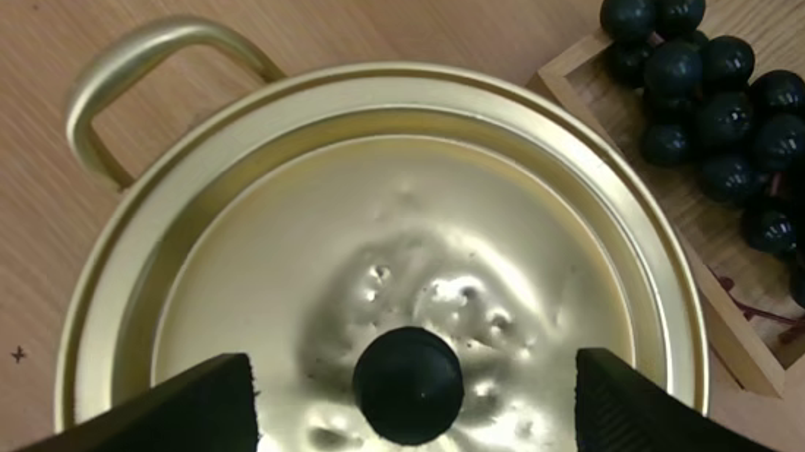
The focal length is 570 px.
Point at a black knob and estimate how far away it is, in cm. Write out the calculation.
Location: (407, 386)
Opposite edges: (378, 337), (441, 432)
Size in pixels = √((441 - 378)² + (432 - 337)²) = 114 px
Physical size ≈ 2.8 cm
Distance = focal length × physical size / size in pixels = 570 × 2.8 / 114 = 14.0 cm
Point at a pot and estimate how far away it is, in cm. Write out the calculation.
Location: (353, 204)
Opposite edges: (73, 299), (701, 322)
Size in pixels = √((701 - 73)² + (322 - 299)²) = 628 px
Physical size ≈ 16.7 cm
Distance = focal length × physical size / size in pixels = 570 × 16.7 / 628 = 15.2 cm
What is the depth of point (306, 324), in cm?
14.8
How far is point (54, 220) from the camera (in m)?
0.210
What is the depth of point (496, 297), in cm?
15.6
